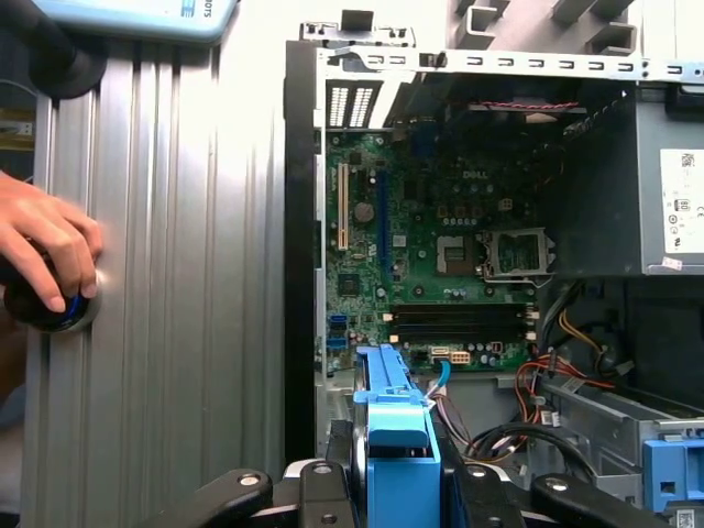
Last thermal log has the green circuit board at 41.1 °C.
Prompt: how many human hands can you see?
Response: There is one human hand in view.

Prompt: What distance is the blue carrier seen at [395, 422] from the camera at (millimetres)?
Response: 124 mm

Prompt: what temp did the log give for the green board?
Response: The log gave 41.1 °C for the green board.

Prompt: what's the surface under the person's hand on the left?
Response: ribbed silver metal surface

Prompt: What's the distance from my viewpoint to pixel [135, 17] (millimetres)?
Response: 416 mm

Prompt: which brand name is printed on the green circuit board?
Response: DELL

